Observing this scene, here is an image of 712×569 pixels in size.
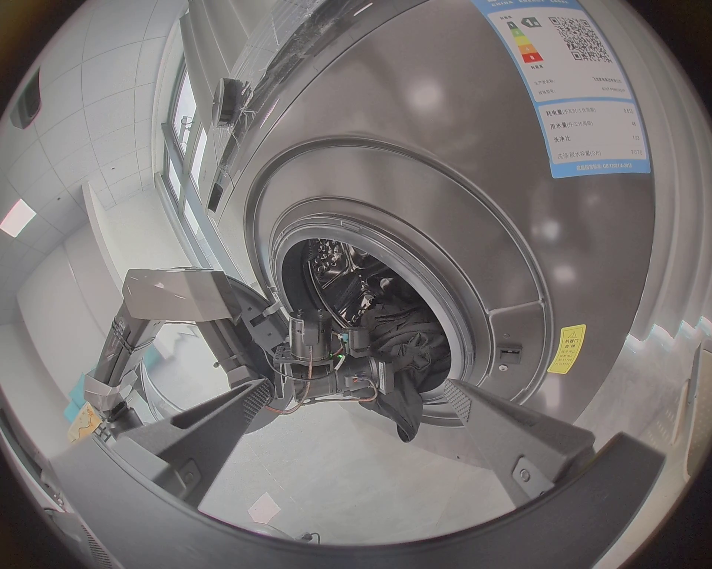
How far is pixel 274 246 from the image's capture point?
0.838ft

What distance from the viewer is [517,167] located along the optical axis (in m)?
0.069

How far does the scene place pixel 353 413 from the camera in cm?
59.3

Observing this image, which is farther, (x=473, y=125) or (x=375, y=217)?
(x=375, y=217)

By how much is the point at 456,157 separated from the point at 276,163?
16.2 centimetres

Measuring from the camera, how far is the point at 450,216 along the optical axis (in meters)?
0.110

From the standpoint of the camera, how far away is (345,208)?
0.158 metres

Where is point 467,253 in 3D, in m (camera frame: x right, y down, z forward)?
(0.074, -0.021, 0.118)

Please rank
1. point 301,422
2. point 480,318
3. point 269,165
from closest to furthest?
point 480,318 < point 269,165 < point 301,422

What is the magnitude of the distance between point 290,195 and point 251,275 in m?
0.257

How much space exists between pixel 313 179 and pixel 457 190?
120mm

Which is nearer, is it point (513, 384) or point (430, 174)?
point (430, 174)

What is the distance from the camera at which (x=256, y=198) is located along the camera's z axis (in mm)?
220

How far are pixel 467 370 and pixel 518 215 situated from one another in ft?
0.513

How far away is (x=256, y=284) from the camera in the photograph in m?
0.385

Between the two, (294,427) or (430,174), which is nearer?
(430,174)

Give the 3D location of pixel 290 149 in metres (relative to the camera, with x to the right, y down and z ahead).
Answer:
(-0.058, -0.118, 0.143)

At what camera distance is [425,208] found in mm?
118

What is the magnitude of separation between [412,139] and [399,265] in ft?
0.297

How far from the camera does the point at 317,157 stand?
137 millimetres

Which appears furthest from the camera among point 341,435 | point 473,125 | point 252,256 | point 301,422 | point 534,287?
point 301,422

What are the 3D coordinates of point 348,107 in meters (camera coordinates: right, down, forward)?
(-0.005, -0.113, 0.096)

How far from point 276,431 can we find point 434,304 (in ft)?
2.777
